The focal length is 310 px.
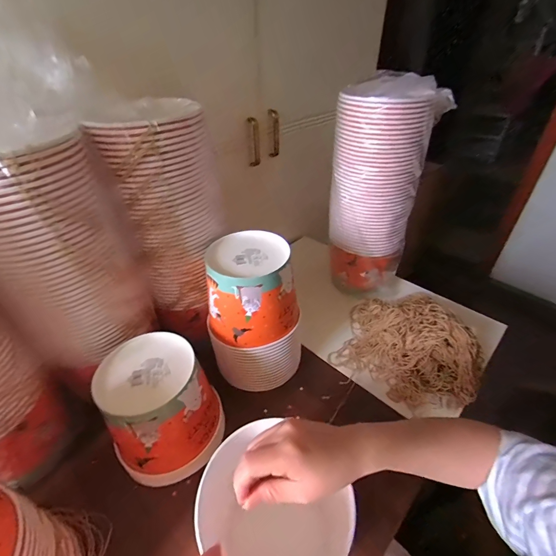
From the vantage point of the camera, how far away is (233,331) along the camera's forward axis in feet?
1.612

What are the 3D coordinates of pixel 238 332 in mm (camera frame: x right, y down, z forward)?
(-62, 85, 489)

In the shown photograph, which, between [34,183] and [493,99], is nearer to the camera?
[34,183]

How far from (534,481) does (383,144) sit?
1.633 feet

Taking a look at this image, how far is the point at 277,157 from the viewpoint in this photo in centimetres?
76.8

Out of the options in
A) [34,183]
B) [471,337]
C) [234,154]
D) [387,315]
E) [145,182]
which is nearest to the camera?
[34,183]

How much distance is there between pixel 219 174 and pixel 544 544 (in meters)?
0.865

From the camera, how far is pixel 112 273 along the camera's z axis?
0.412 metres

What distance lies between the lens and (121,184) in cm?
41.2

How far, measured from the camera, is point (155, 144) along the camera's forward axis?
1.281ft

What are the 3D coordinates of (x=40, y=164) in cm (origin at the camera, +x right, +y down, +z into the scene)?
(-24.1, -11.5, 31.7)

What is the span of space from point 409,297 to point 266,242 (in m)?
0.436

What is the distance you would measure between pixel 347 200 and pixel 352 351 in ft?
1.003

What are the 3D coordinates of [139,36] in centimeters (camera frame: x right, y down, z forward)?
(-33.1, -57.4, 74.5)

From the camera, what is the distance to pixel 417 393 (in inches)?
21.80

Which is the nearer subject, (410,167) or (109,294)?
(109,294)

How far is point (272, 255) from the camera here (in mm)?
491

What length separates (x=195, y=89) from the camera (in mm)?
747

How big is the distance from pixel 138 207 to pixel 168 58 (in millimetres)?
523

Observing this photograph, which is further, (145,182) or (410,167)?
(410,167)

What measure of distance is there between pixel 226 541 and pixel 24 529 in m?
0.223

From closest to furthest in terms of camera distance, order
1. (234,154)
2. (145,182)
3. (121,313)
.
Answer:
(145,182), (121,313), (234,154)

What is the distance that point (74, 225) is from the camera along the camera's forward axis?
0.358 m
